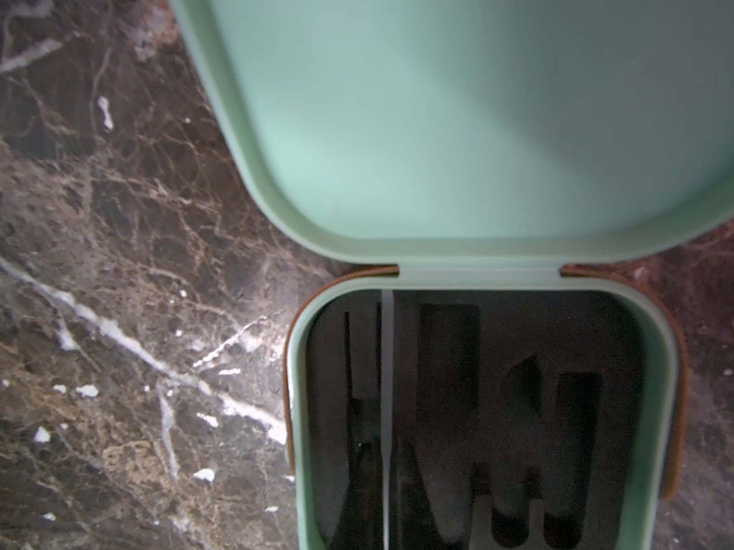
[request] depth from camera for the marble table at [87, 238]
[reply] approximately 113 millimetres
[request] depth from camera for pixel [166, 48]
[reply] approximately 99 millimetres
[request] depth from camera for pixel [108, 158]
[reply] approximately 107 millimetres
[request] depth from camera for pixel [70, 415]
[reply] approximately 125 millimetres
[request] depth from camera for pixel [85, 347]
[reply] approximately 120 millimetres
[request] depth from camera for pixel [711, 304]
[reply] approximately 90 millimetres
